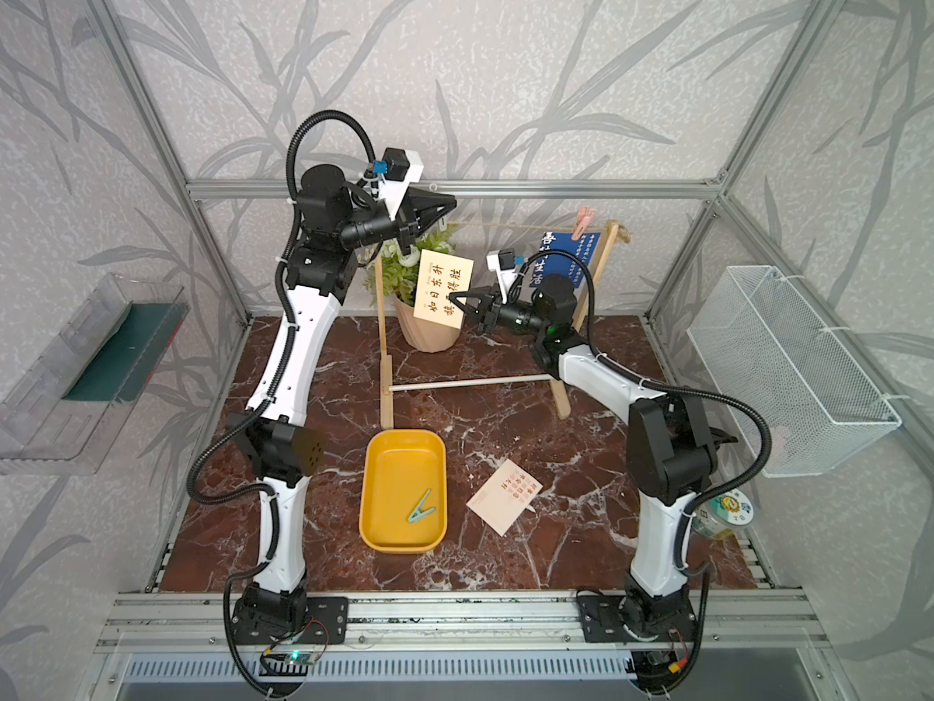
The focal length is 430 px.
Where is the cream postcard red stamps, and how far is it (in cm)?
(509, 490), 89.8 cm
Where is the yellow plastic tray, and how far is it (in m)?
(398, 468), 0.921 m
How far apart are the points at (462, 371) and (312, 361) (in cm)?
58.3
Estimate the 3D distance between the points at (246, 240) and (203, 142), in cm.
24.2
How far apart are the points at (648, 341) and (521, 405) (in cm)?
43.1
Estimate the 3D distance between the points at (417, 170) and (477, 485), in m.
0.638
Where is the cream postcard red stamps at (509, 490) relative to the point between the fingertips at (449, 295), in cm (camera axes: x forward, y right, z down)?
7.7, 12.9, 39.9
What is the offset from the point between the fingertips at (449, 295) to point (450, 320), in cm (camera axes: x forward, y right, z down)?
1.8, 0.2, 4.7
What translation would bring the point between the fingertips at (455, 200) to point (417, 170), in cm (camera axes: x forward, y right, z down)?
-9.6, -5.5, -0.6
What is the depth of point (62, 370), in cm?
66.6
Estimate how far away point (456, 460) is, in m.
0.947
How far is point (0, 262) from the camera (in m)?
0.571
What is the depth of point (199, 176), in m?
0.951
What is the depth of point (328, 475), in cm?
92.4
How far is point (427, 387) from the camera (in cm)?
107.4
